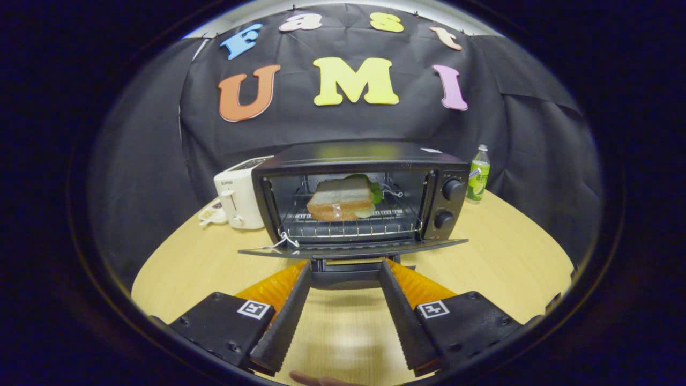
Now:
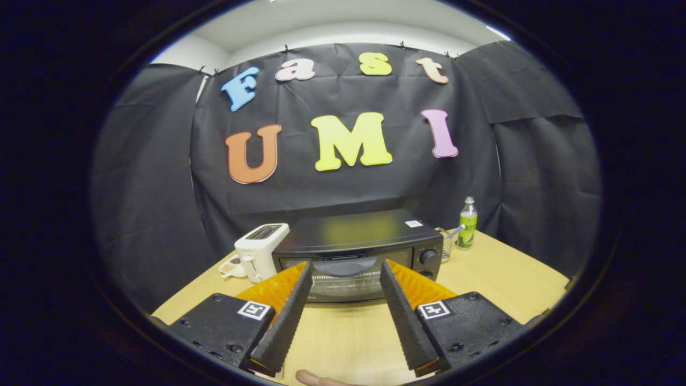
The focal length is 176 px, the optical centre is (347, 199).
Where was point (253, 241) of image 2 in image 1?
[235, 172]
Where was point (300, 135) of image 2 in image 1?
[300, 73]
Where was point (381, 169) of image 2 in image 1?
[386, 110]
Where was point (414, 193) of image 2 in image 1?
[419, 138]
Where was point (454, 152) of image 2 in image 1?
[464, 107]
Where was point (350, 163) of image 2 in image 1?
[353, 99]
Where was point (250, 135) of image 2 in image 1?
[245, 76]
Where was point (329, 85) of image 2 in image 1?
[336, 34]
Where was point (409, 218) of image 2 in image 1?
[422, 147]
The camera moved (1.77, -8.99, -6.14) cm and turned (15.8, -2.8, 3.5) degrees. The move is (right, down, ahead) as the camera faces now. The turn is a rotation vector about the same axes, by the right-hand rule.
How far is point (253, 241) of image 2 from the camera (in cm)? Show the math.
Match in image 1: (235, 172)
Lens distortion: too large to triangulate
Depth ~ 38.6 cm
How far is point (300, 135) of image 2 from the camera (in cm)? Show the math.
Match in image 1: (300, 73)
Lens distortion: too large to triangulate
Depth ~ 76.8 cm
